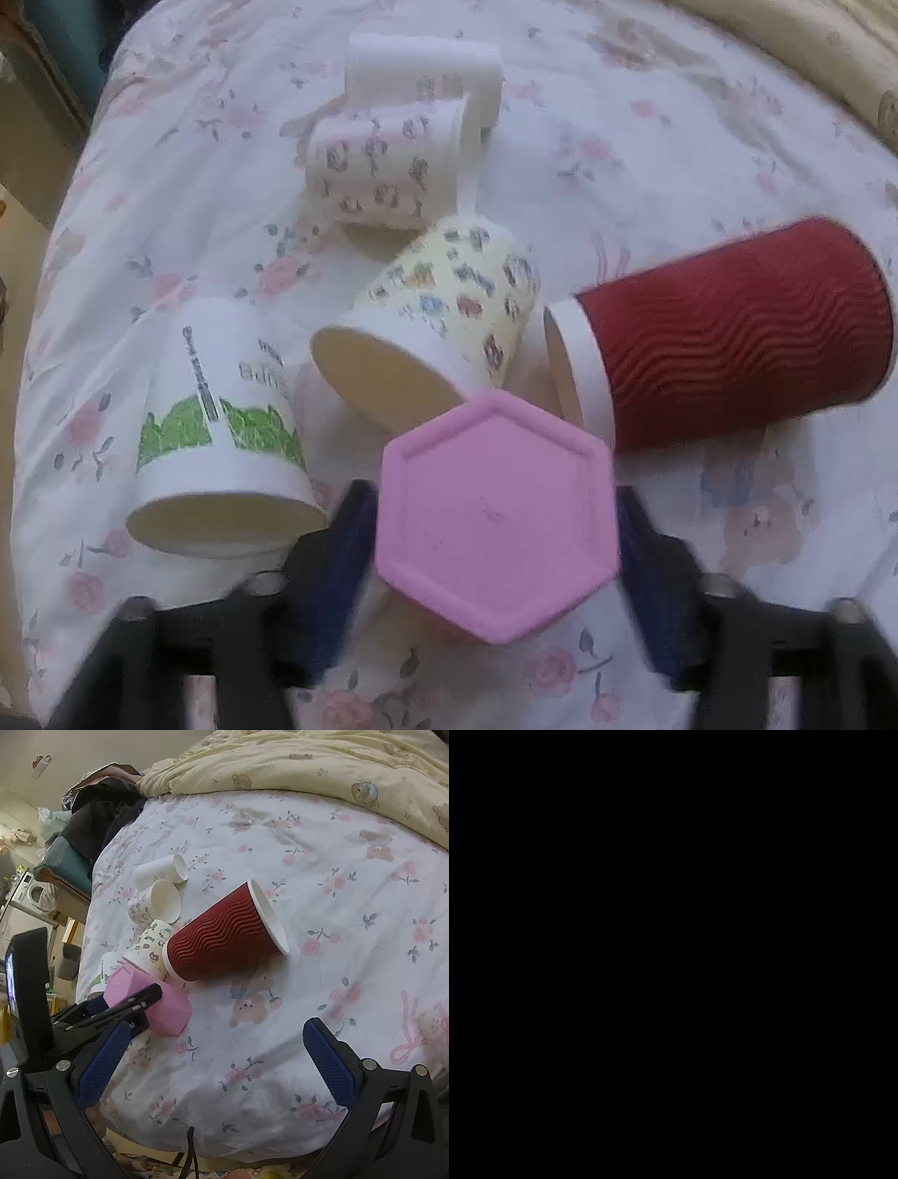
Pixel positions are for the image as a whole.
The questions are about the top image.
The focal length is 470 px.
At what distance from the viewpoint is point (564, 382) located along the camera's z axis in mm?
159

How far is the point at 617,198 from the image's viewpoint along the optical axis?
232 mm

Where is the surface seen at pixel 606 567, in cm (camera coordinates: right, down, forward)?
(3.0, 3.9, 8.0)

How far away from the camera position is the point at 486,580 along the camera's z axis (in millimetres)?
82

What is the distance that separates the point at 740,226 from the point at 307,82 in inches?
12.15

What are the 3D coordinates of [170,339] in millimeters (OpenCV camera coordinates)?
(-104, -10, 152)

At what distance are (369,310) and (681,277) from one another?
0.341 feet

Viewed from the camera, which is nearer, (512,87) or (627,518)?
(627,518)

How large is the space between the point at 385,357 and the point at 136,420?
14.3 centimetres

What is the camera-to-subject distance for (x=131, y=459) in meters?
0.18

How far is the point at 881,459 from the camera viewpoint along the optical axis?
0.16 meters

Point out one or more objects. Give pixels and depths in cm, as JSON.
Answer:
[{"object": "pink hexagonal cup", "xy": [499, 513], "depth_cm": 8.8}]

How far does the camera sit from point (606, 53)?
0.29 m

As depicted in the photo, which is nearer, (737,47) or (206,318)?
(206,318)

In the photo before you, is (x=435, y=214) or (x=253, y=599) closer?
(x=253, y=599)

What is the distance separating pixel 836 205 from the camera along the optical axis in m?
0.22

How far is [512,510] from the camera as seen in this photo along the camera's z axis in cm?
8.8

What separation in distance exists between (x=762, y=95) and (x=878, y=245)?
14.6cm
